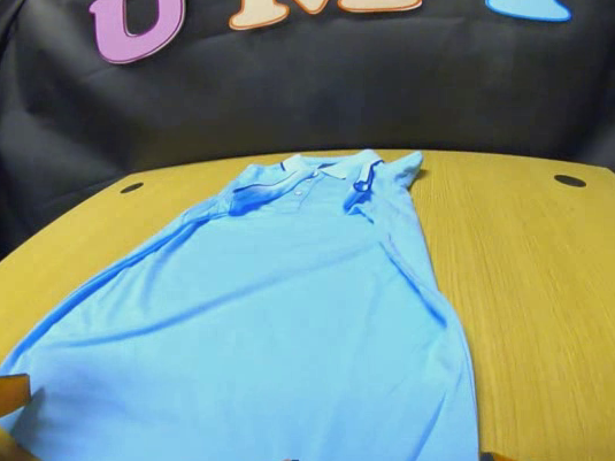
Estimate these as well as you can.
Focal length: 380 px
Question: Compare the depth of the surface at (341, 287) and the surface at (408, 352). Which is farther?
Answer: the surface at (341, 287)

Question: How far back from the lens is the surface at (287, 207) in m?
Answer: 0.48 m

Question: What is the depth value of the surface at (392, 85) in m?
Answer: 0.63 m

